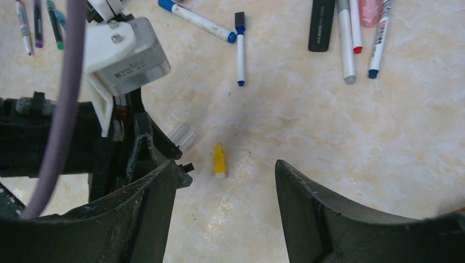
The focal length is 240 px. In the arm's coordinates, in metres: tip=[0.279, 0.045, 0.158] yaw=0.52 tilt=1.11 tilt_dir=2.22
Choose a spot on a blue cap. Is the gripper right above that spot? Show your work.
Blue cap: at (373, 71)
Going straight down, the gripper lands at: (258, 176)
Error right in the picture ≈ 0.136 m
Error up in the picture ≈ 0.116 m
Picture right, in the arm's axes = (cos(yaw), sin(yaw)) = (cos(0.52), sin(0.52)) = (0.868, 0.497)
Picture up, in the arm's axes = (-sin(yaw), cos(yaw)) = (-0.497, 0.868)
Move = error right * picture right + error up * picture up = 0.136 * (0.868, 0.497) + 0.116 * (-0.497, 0.868) = (0.060, 0.168) m
Target = tip + move = (0.279, 0.045) + (0.060, 0.168) = (0.339, 0.213) m
Length of the move = sqrt(0.060^2 + 0.168^2) = 0.178 m
Lined up (within 0.02 m)? 0.178 >= 0.02, so no
